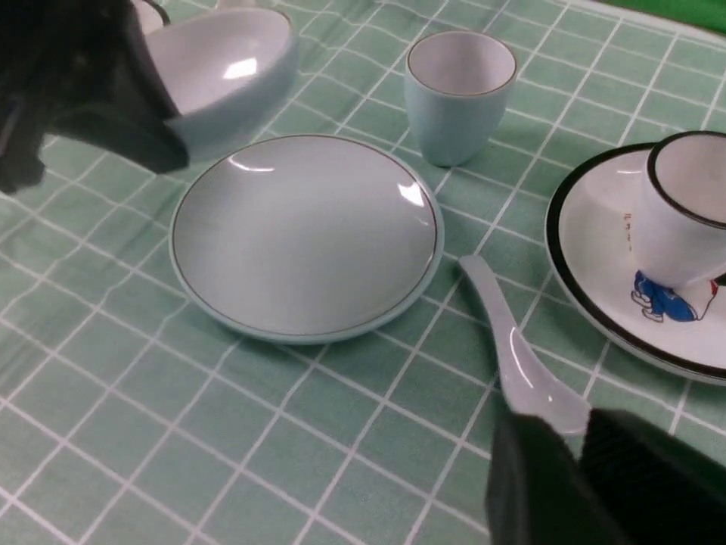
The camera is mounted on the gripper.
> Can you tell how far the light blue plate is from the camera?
18.3 inches
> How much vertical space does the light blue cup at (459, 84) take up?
3.0 inches
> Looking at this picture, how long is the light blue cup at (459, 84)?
3.7 inches
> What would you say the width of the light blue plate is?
7.1 inches
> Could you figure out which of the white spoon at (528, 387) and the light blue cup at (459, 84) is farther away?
the light blue cup
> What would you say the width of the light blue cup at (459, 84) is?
2.6 inches
